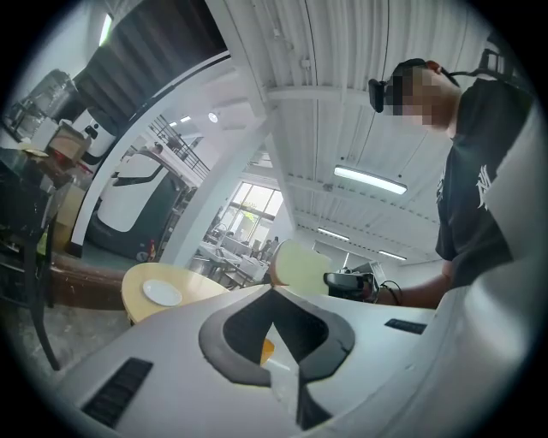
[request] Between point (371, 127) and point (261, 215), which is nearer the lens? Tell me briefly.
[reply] Of point (261, 215) and point (371, 127), the shallower in depth is point (371, 127).
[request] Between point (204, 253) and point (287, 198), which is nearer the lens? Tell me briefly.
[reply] Of point (287, 198) and point (204, 253), the shallower in depth is point (204, 253).
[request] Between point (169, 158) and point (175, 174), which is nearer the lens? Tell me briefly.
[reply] Of point (175, 174) and point (169, 158), the shallower in depth is point (175, 174).
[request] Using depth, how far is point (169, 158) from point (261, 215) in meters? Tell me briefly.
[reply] The segment joining point (169, 158) and point (261, 215) has a length of 4.98 m.
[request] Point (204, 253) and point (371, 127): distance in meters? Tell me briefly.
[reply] The distance separating point (204, 253) and point (371, 127) is roughly 2.54 m.
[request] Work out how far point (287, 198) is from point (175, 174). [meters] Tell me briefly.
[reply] The actual distance between point (287, 198) and point (175, 174) is close to 2.96 m.
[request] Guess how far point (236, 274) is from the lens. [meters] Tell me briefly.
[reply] In this image, the depth of point (236, 274) is roughly 1.16 m.
